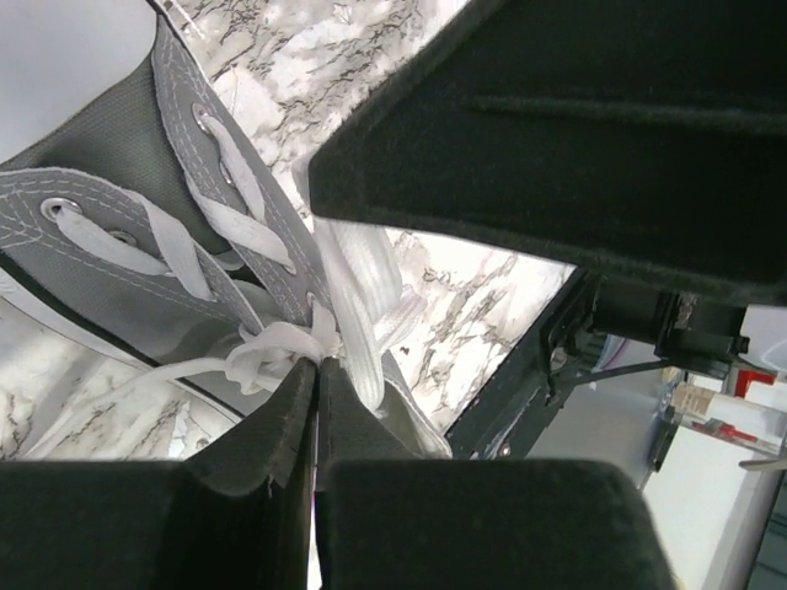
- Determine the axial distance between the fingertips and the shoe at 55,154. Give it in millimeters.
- 27 mm.
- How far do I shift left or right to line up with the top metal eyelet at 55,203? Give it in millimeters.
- 64 mm left.
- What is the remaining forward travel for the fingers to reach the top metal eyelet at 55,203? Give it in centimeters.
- 2.1 cm.
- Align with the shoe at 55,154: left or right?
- Left.
